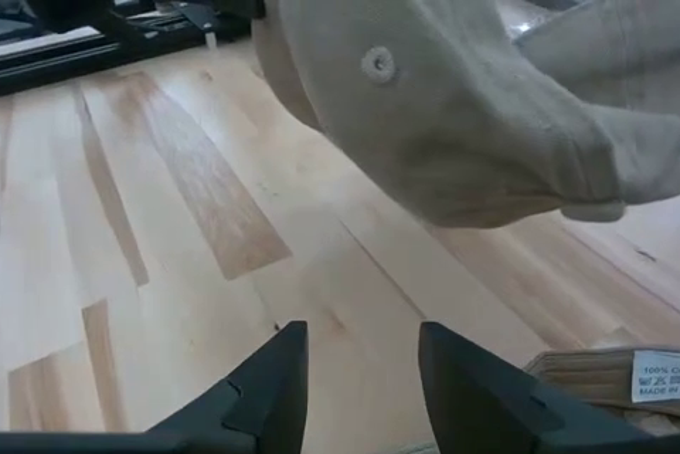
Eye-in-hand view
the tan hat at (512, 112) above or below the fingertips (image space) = above
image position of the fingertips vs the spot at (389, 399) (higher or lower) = higher
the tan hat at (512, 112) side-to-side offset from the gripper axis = right by 4.0cm
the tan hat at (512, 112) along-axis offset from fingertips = 3.0cm
